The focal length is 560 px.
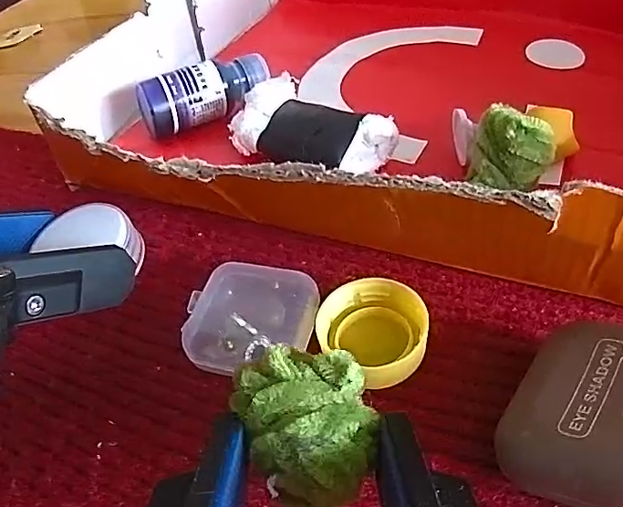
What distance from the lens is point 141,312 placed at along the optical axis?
18.0cm

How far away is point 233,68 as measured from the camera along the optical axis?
0.245m

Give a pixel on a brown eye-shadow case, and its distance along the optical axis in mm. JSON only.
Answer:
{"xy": [609, 421], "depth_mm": 106}

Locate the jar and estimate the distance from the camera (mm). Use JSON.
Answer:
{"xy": [94, 231], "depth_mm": 169}

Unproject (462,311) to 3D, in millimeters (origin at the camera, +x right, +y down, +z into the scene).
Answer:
(45, 17, 163)

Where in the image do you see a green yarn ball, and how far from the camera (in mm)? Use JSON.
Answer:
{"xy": [304, 426], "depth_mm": 106}

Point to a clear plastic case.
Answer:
(249,311)

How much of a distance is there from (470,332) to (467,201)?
4.6cm

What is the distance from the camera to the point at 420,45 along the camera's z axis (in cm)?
28.9

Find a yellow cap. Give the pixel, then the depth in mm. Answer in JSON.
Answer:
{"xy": [374, 334], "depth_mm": 158}

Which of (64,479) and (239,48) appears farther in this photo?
(239,48)

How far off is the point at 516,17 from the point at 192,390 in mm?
271

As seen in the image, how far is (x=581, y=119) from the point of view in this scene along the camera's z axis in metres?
0.225

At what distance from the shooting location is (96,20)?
16.73 inches

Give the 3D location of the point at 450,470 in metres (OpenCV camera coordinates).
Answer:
(0.035, 0.054, 0.130)

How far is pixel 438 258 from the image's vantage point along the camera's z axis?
0.568 feet

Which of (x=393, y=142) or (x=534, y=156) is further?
(x=393, y=142)

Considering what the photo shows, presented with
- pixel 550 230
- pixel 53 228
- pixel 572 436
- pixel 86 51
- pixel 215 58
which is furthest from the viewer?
pixel 215 58

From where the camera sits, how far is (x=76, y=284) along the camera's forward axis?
0.475 ft

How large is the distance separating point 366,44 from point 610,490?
0.845 ft

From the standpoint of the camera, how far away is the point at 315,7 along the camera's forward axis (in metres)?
0.337

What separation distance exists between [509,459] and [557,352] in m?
0.031
